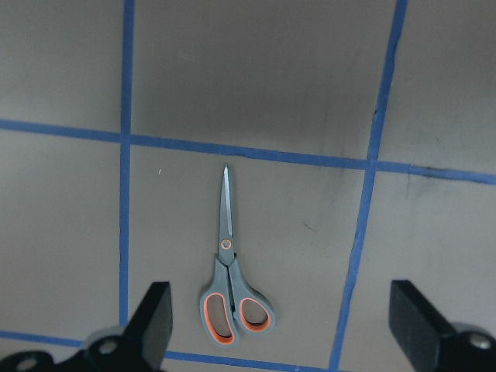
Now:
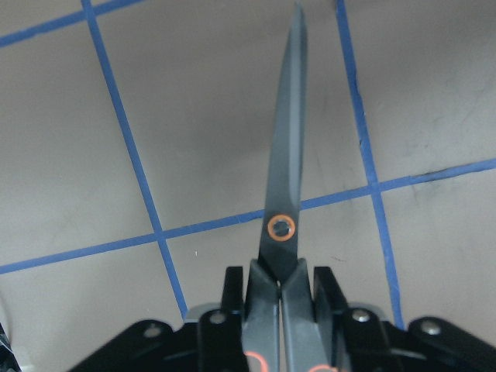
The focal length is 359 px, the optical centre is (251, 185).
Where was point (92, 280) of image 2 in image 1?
[29, 163]
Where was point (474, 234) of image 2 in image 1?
[448, 244]
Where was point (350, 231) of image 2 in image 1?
[331, 201]
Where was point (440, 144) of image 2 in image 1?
[451, 142]
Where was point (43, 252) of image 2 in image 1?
out of view
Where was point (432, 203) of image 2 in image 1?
[421, 200]
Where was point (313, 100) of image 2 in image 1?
[345, 48]
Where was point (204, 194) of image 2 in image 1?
[192, 109]
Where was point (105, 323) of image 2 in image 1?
[27, 216]
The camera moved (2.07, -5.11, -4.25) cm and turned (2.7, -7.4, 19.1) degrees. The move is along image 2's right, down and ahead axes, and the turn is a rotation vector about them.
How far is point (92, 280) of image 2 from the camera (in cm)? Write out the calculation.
Match in image 1: (29, 163)
Lens distortion: small
Corrected for the turn = (29, 163) rotated by (-2.7, 7.4, -19.1) degrees = (95, 242)
Parallax in y = 242 - 280 = -38 px
Pixels from centre = 242 - 185 = 57 px
Depth = (focal length · move down - pixels from centre · move ahead) / parallax = (359 · (-5.11) - 57 · (-4.25)) / (-38) = (-1834.49 - (-242.25)) / (-38) = -1592.24 / (-38) = 41.9 cm
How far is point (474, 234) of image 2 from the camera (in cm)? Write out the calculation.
Match in image 1: (448, 244)
Lens distortion: small
Corrected for the turn = (448, 244) rotated by (-2.7, 7.4, -19.1) degrees = (526, 185)
Parallax in x = 526 - 474 = 52 px
Pixels from centre = 526 - 251 = 275 px
Depth = (focal length · move right - pixels from centre · move ahead) / parallax = (359 · 2.07 - 275 · (-4.25)) / 52 = (743.13 - (-1168.75)) / 52 = 1911.88 / 52 = 36.8 cm
